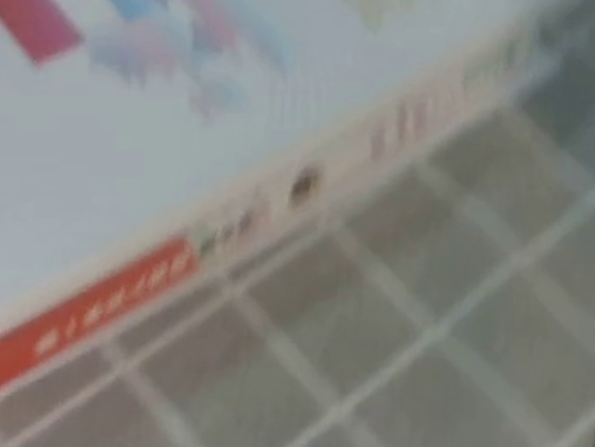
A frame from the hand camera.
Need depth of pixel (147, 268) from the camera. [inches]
11.6 in or so.
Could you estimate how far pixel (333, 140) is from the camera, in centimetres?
I'd estimate 31.7 cm.
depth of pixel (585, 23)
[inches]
Close to 15.4 in.
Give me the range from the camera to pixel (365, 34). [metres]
Maybe 0.336 m.
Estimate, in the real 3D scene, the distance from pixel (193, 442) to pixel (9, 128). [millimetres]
Around 106 mm.
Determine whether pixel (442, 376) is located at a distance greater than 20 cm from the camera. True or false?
True
